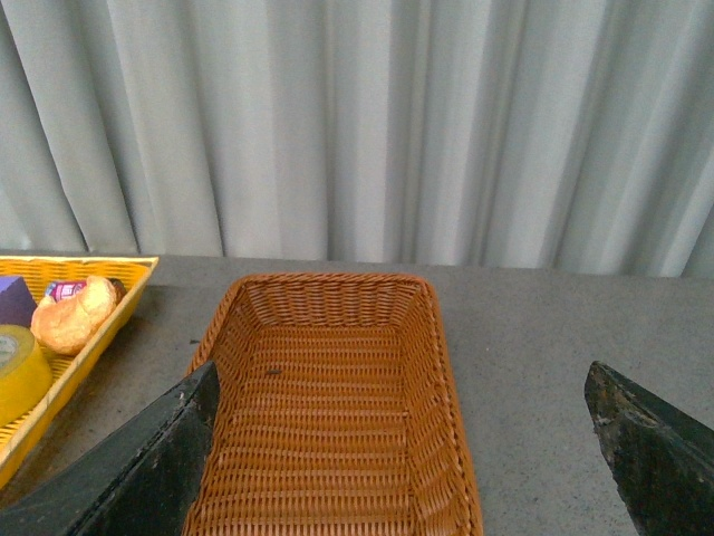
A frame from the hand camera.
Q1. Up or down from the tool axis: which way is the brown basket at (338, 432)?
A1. Down.

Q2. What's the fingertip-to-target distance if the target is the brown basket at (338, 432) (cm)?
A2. 34.2 cm.

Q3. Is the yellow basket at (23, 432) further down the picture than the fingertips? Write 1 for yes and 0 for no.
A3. 1.

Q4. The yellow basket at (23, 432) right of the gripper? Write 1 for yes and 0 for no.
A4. 0

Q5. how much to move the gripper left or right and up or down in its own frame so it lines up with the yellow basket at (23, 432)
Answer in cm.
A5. Left 28.2 cm / down 22.3 cm.

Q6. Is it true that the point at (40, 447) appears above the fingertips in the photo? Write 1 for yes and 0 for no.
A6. 0.

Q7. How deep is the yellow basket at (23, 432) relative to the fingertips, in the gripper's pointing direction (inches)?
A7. 6.7 in.

